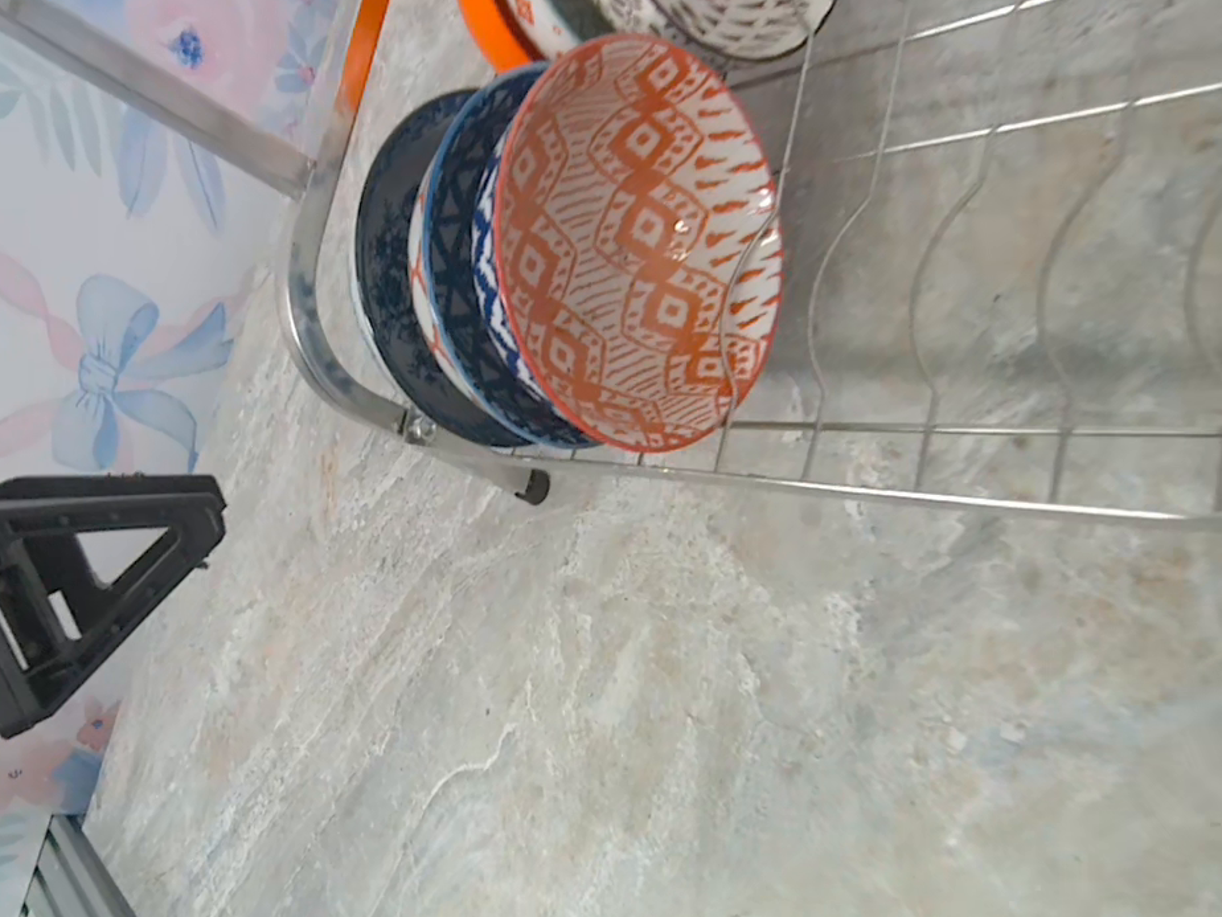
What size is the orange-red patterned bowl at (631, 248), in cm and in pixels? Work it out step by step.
Actual span ~ 11.9 cm
Edges: (598, 439), (676, 47)
Span in the image = sqrt((676 - 598)**2 + (439 - 47)**2) = 400 px
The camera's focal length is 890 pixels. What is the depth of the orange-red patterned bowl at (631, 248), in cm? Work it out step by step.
Distance = focal length * actual span / span in the image = 890 * 11.9 / 400 = 26.5 cm
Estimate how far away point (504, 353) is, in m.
0.267
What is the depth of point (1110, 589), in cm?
25.2
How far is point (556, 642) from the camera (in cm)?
39.5
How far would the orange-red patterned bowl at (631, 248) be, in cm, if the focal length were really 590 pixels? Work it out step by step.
Distance = focal length * actual span / span in the image = 590 * 11.9 / 400 = 17.6 cm
